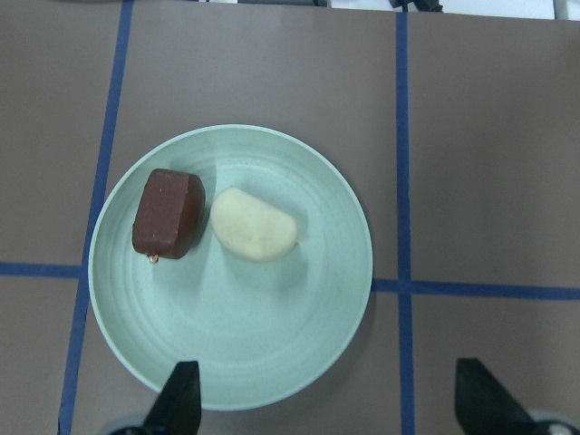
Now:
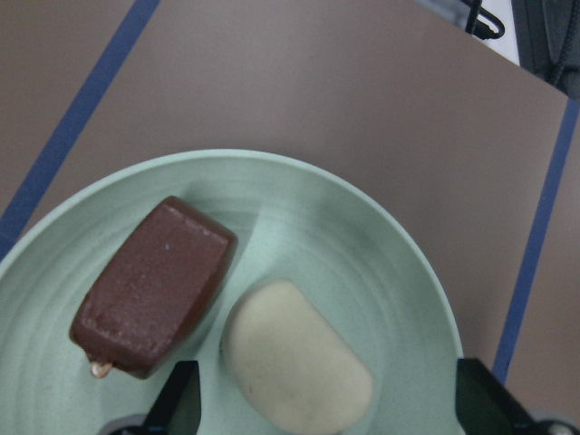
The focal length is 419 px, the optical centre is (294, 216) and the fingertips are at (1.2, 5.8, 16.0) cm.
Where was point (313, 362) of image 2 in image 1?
[255, 219]
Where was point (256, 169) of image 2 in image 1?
[200, 139]
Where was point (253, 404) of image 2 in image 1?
[233, 251]
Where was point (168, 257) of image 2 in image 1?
[163, 195]
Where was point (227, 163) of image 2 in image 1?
[183, 143]
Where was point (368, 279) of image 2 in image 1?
[292, 176]
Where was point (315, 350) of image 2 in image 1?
[255, 212]
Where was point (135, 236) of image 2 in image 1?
[145, 191]
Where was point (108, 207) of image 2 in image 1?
[134, 189]
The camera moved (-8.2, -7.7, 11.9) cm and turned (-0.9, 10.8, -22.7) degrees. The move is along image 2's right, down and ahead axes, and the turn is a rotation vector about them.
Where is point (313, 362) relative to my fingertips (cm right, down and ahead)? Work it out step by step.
Match in image 1: (255, 219)
Lens distortion: small
Without the rotation = (255, 219) rotated by (0.9, -10.8, 22.7) degrees = (178, 181)
Shift in y = 181 - 362 = -181 px
Pixels from centre = 181 - 216 = -35 px
Depth = (focal length * move down - pixels from centre * move ahead) / shift = (419 * (-7.7) - (-35) * 11.9) / (-181) = (-3226.3 - (-416.5)) / (-181) = -2809.8 / (-181) = 15.5 cm
Right of the camera = (x - centre x) * depth / focal length = (313 - 294) * 15.5 / 419 = 0.7 cm
Down from the camera = (y - centre y) * depth / focal length = (362 - 216) * 15.5 / 419 = 5.4 cm
Offset = (right, down, depth) - fingertips = (0.7, 5.4, 15.5) - (1.2, 5.8, 16.0) = (-0.5, -0.4, -0.5) cm
Between the fingers? yes
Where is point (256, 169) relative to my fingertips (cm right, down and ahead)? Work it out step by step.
Match in image 1: (200, 139)
Lens distortion: small
Without the rotation = (200, 139) rotated by (0.9, -10.8, 22.7) degrees = (156, 80)
Shift in x = 156 - 256 = -100 px
Pixels from centre = 156 - 294 = -138 px
Depth = (focal length * move right - pixels from centre * move ahead) / shift = (419 * (-8.2) - (-138) * 11.9) / (-100) = (-3435.8 - (-1642.2)) / (-100) = -1793.6 / (-100) = 17.9 cm
Right of the camera = (x - centre x) * depth / focal length = (256 - 294) * 17.9 / 419 = -1.6 cm
Down from the camera = (y - centre y) * depth / focal length = (169 - 216) * 17.9 / 419 = -2.0 cm
Offset = (right, down, depth) - fingertips = (-1.6, -2.0, 17.9) - (1.2, 5.8, 16.0) = (-2.8, -7.8, 1.9) cm
Between the fingers? no
